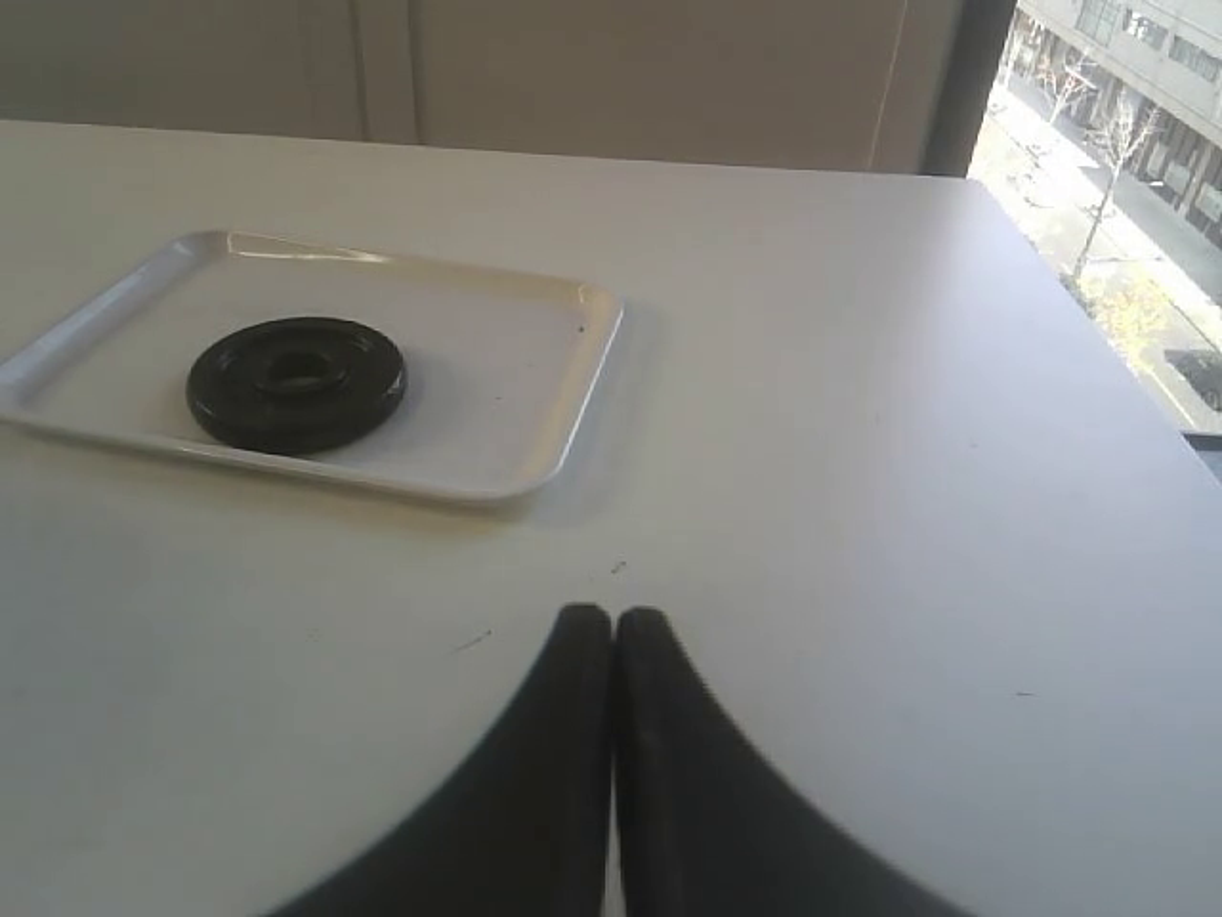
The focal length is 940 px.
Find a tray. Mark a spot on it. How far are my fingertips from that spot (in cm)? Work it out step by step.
Where the fingertips would meet: pixel (604, 668), depth ≈ 12.0 cm
Tray: pixel (506, 348), depth ≈ 46.1 cm
Ahead = object depth - fingertip depth = 46.1 - 12.0 = 34.1 cm
Right of the fingertips ≈ -5.0 cm
Down from the fingertips ≈ -6.6 cm
Straight-line distance = √(ahead² + right² + down²) = √(34.1² + (-5.0)² + (-6.6)²) = 35.1 cm
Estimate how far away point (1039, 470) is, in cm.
40.3
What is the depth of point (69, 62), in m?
1.085
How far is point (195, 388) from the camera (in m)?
0.396
